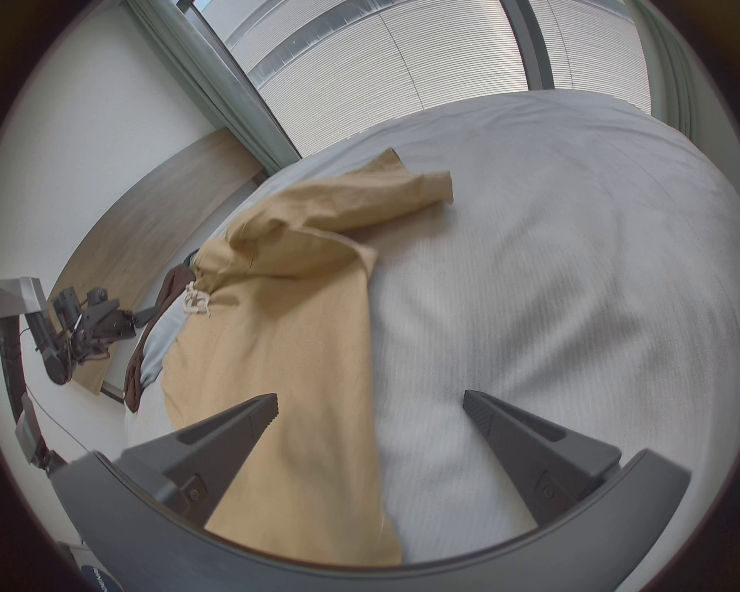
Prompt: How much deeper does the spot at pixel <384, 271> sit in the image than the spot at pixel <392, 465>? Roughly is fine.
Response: Something like 0.07 m.

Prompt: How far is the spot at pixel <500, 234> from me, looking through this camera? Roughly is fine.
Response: Maybe 0.11 m.

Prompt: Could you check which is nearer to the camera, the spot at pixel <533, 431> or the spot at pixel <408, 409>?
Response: The spot at pixel <533, 431> is in front.

